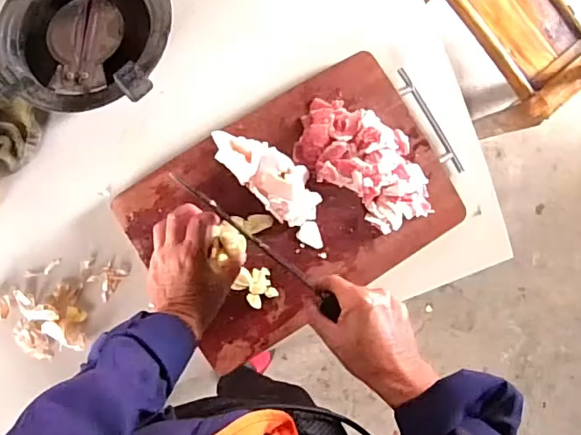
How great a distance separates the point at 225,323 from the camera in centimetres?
59.6

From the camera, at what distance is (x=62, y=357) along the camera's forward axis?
0.58m

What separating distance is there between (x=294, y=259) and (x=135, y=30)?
32.1 cm

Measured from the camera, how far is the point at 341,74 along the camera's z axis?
2.054 feet

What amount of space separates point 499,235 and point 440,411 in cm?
33.0

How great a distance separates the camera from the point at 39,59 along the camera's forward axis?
0.57 m

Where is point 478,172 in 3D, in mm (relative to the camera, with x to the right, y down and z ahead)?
(241, -62, 666)

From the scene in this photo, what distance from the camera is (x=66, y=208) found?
59.7 centimetres

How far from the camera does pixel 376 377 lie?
0.45m

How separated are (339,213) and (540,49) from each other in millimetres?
760

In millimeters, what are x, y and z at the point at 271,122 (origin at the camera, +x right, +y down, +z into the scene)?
(-21, -109, 610)

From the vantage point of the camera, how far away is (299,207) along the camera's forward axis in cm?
59.3

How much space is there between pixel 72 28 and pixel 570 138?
139.1cm

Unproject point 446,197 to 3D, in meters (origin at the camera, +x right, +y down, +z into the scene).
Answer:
(0.188, -0.027, 0.636)

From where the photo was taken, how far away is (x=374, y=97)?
24.59 inches

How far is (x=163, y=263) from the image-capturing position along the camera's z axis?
1.742 ft
